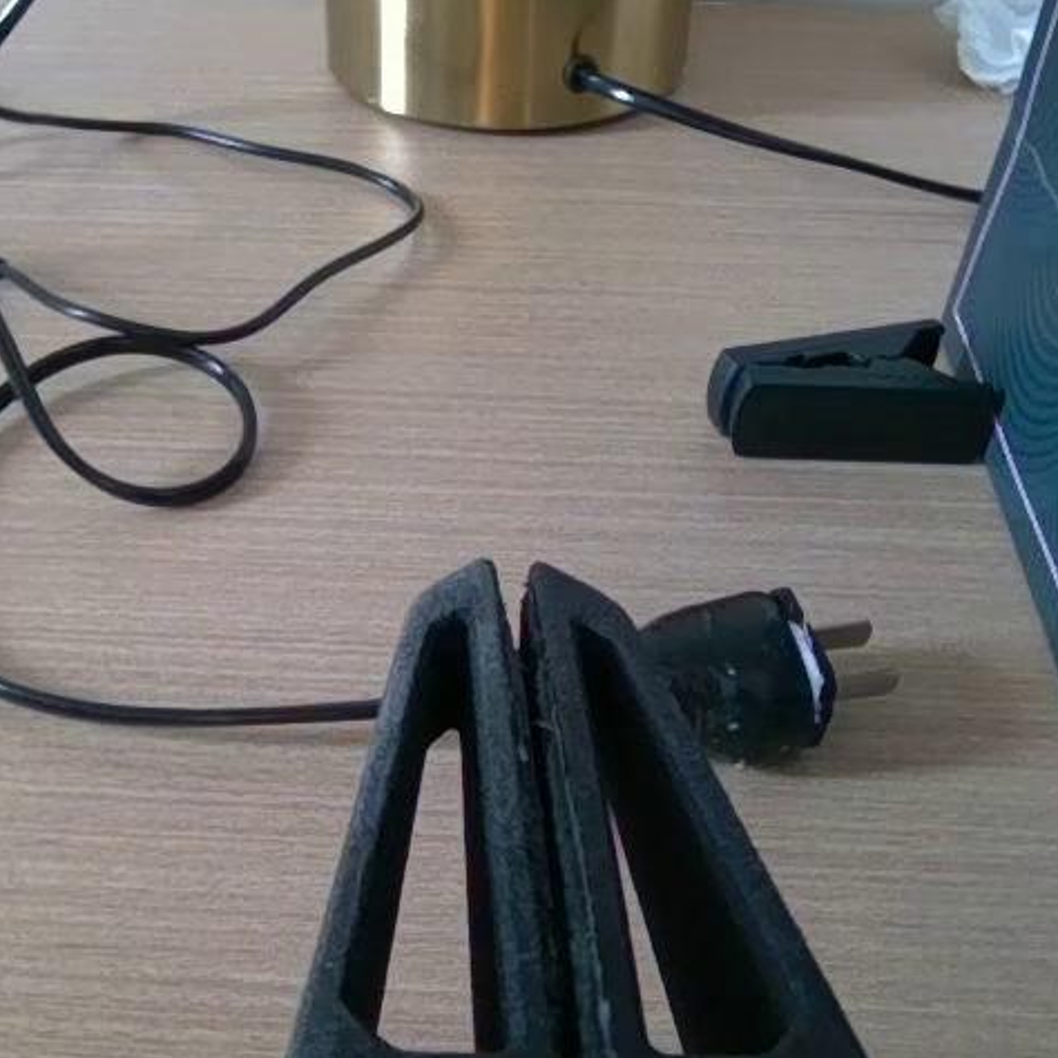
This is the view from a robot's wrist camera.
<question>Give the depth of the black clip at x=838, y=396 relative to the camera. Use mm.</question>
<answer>336 millimeters.</answer>
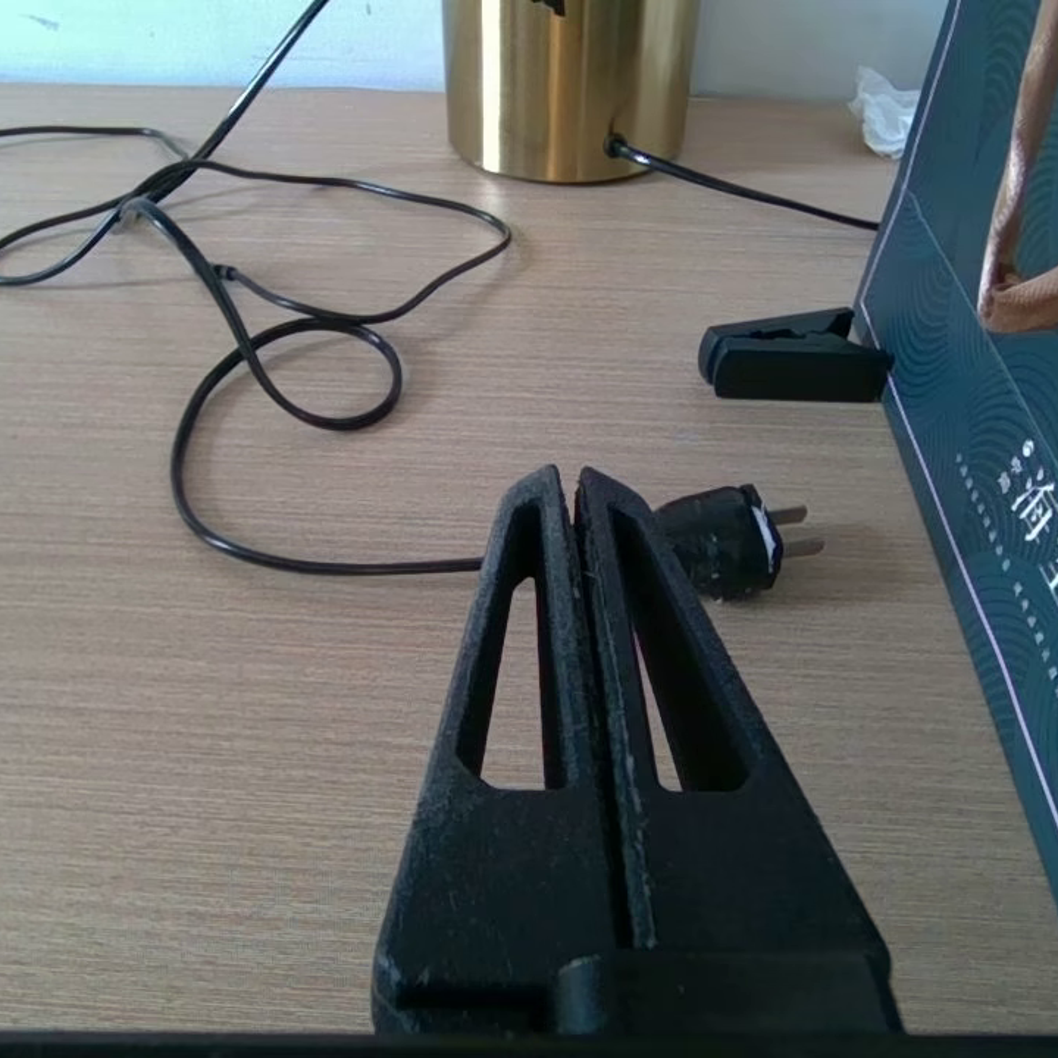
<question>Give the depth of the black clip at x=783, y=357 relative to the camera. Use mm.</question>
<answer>335 millimeters.</answer>
